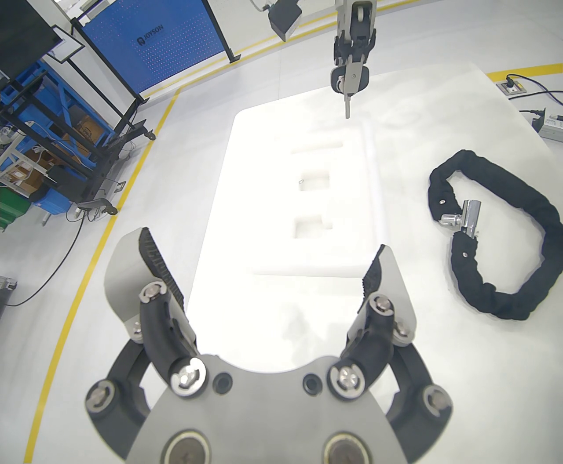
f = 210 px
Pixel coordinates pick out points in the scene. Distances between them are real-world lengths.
I'm wondering how far pixel (82, 44) is from pixel (208, 23). Tell me briefly.

Looks like 1.35 metres.

Work out how far pixel (208, 23) is from the camera's viewpoint. Tell me briefly.

About 2.25 metres.

From the camera, how far is pixel (337, 263)? Tell me briefly.

Its depth is about 0.27 metres.

Which is the more faraway one, pixel (48, 157) or pixel (275, 277)? Tell me briefly.

Pixel (48, 157) is further away.

Which one is more distant from the lens: pixel (82, 44) or pixel (338, 85)? Tell me briefly.

I'd go with pixel (82, 44).

